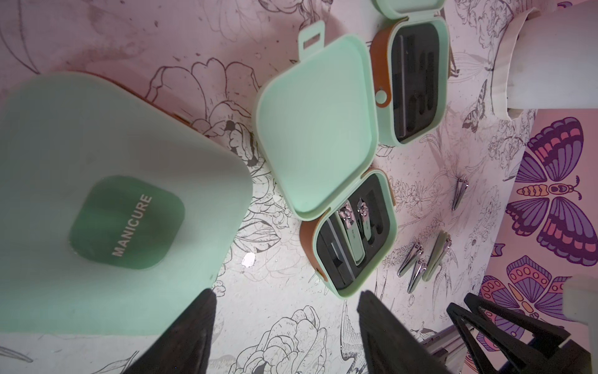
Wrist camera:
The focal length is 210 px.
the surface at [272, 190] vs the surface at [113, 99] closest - the surface at [113, 99]
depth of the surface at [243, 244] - 0.17 m
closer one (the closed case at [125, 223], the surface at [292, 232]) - the closed case at [125, 223]
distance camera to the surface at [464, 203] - 0.38 m
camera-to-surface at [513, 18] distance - 0.34 m
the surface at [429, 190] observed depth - 0.30 m
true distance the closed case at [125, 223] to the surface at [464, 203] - 0.49 m
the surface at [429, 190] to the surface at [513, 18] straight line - 0.31 m
